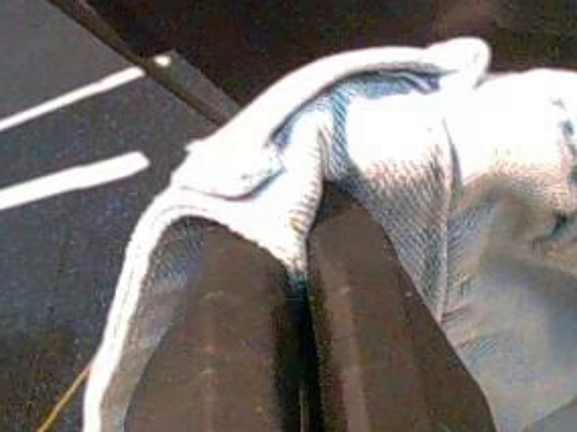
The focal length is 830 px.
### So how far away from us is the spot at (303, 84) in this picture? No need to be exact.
4 inches or so.

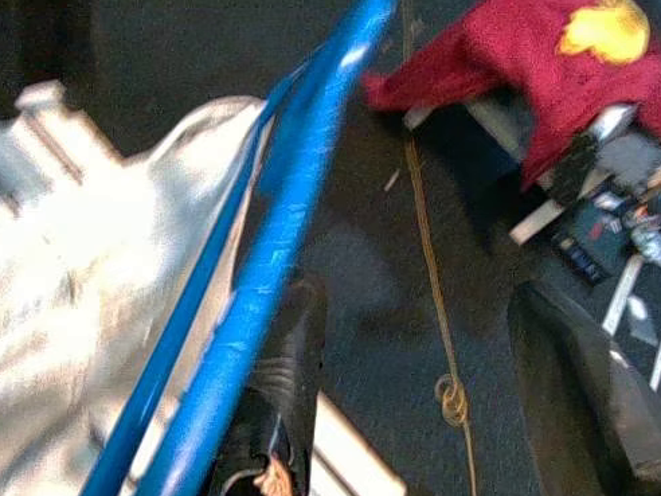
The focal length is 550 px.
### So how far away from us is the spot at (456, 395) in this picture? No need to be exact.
45 inches or so.

